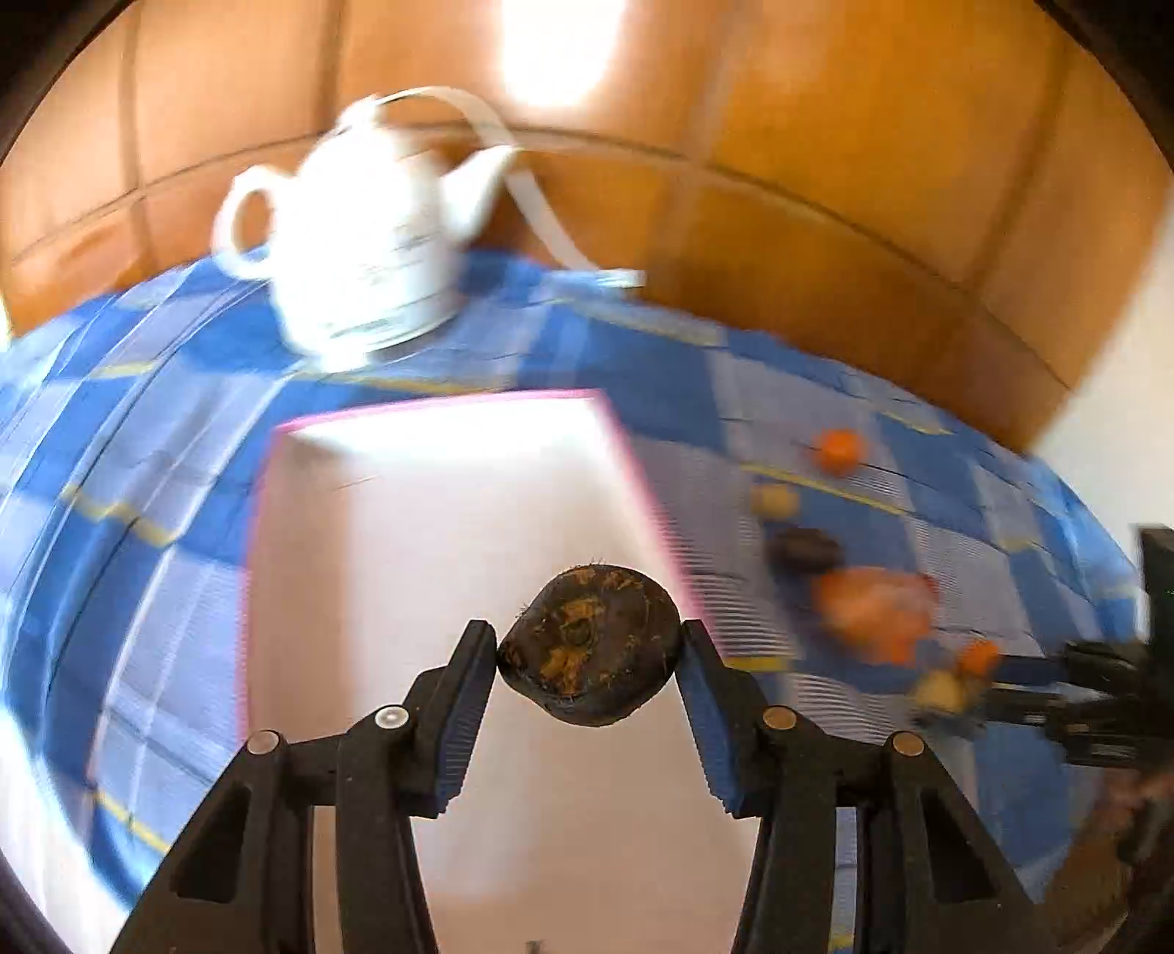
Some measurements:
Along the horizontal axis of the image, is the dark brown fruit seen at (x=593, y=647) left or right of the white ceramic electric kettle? right
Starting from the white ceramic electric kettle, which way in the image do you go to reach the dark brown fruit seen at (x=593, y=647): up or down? down
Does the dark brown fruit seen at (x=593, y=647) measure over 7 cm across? no
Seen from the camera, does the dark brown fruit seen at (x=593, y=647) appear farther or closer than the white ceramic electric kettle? closer
